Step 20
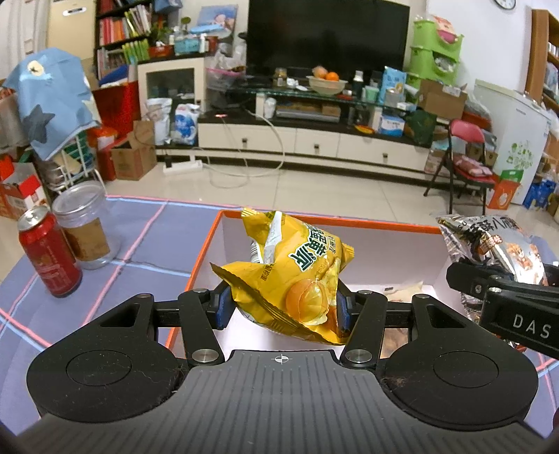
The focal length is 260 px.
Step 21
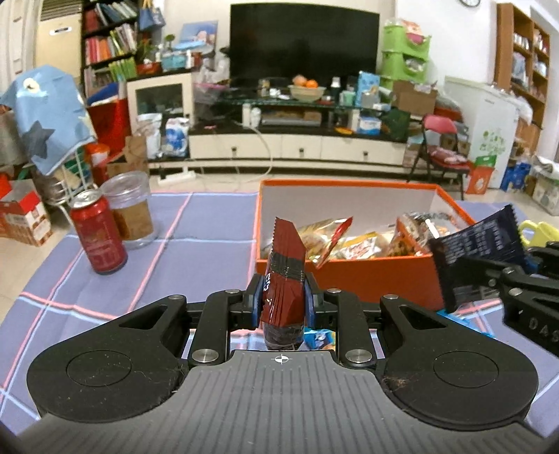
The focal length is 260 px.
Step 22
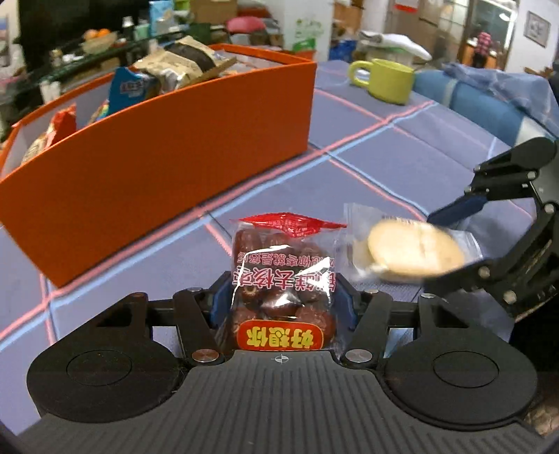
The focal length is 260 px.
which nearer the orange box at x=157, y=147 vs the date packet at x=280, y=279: The date packet.
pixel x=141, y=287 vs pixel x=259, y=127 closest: Pixel x=141, y=287.
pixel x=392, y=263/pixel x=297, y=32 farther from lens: Pixel x=297, y=32.
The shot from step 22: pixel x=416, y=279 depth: 0.17 meters.
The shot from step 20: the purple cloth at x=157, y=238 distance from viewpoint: 0.38 meters.
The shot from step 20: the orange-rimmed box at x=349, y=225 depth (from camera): 0.27 meters.
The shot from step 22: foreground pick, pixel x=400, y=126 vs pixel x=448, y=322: Pixel x=448, y=322.
